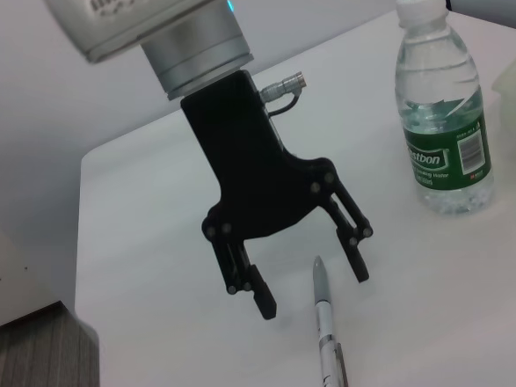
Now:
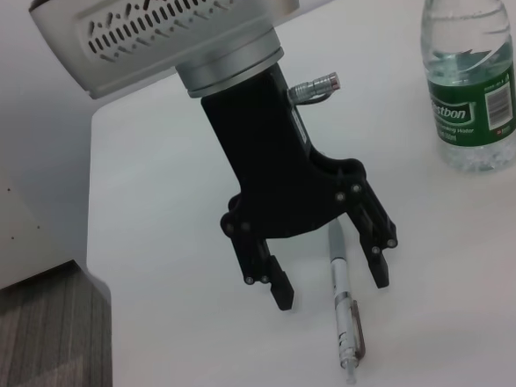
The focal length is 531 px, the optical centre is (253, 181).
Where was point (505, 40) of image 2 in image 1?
[475, 89]
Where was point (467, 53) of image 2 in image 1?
[439, 102]
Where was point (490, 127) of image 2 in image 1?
[464, 172]
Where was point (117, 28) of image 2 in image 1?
moved
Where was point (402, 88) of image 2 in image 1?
[382, 132]
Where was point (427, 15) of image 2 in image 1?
[400, 68]
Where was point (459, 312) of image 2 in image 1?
[439, 354]
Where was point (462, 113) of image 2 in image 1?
[437, 158]
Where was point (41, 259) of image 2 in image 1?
[28, 301]
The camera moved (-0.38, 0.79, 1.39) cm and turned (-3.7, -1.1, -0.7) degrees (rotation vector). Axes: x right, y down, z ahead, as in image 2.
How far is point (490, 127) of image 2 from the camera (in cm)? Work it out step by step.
Same point in image 1: (464, 172)
Lens distortion: small
Without the rotation = (464, 172) rotated by (3.7, 1.1, 0.7) degrees = (477, 140)
Parallax in x = 477 − 490 = -13 px
Pixels from centre = 477 − 253 = 224 px
Depth = (focal length × move right − pixels from centre × move ahead) ÷ parallax = (531 × (-0.38) − 224 × 1.39) ÷ (-13) = (-201.78 − 311.36) ÷ (-13) = -513.14 ÷ (-13) = 39.5 cm
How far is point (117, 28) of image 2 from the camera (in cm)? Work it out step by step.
Same point in image 1: it moved, so can't triangulate
Depth by eye ≈ 23.8 cm
